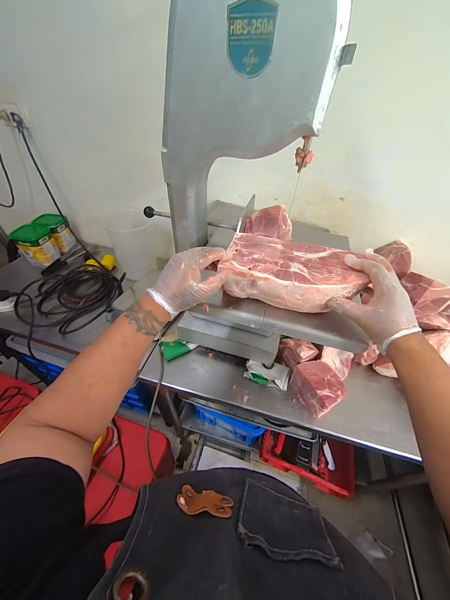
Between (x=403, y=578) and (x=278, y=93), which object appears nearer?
(x=278, y=93)

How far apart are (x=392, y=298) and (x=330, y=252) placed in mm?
132

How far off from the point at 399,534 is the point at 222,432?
2.988ft

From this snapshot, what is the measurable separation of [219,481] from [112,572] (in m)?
0.187

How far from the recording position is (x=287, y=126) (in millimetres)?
343

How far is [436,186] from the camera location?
2.293 ft

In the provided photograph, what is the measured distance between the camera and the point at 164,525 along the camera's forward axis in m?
0.219

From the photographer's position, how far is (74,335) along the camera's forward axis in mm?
853

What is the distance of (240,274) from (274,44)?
1.011 ft

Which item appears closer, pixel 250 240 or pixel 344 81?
pixel 250 240

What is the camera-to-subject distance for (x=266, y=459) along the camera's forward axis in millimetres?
1060

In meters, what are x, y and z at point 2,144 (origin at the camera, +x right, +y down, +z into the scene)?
(-0.975, -0.682, 0.961)

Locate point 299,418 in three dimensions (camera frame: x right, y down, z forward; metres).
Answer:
(0.221, 0.351, 0.651)

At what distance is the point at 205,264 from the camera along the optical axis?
1.135ft

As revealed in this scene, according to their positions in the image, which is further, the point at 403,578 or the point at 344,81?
the point at 403,578

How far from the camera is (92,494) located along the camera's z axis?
2.614 feet

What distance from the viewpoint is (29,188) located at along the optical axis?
3.808 ft

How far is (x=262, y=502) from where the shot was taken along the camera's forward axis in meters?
0.303

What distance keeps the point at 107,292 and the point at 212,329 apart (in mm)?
567

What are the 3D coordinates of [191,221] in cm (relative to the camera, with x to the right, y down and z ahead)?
(-7.8, -18.5, 51.5)

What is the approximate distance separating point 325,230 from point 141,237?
78.4cm

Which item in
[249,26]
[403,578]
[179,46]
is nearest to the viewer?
[249,26]

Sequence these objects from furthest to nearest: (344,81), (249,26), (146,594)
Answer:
(344,81)
(249,26)
(146,594)
